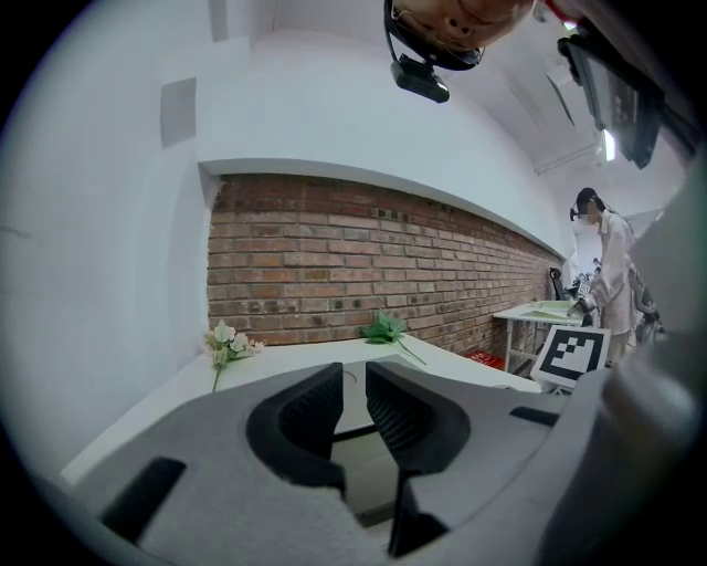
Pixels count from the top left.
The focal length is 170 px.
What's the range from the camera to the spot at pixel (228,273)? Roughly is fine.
0.53 meters from the camera.

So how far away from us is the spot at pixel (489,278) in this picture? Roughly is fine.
The camera is 1.01 meters from the spot at pixel (489,278).

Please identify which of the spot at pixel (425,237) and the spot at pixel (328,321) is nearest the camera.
Should be the spot at pixel (328,321).

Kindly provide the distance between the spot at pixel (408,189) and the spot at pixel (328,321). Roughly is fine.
They're about 0.70 meters apart.

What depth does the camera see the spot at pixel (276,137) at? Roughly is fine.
0.46 meters or so.

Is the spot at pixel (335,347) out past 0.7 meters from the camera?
No.

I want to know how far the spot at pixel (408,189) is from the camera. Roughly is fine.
I'd estimate 0.71 meters.

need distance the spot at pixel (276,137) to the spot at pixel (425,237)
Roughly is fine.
approx 0.81 meters

